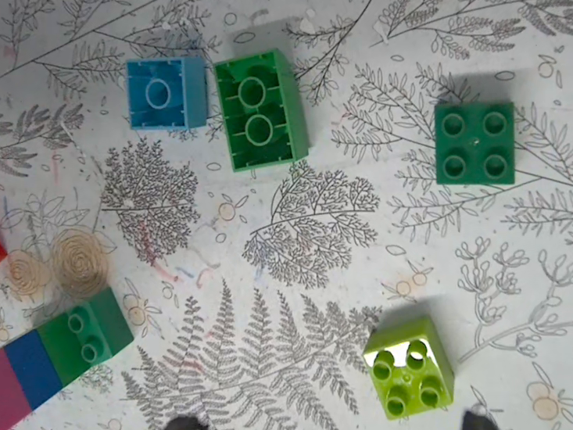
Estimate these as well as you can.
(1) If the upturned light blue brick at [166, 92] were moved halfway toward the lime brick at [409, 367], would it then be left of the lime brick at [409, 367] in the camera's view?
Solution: yes
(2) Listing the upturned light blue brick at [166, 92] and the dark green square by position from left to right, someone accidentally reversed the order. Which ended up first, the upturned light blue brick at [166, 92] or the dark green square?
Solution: the dark green square
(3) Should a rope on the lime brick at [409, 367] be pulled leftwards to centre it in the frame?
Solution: yes
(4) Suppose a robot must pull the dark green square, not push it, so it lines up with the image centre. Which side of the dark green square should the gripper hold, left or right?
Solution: left
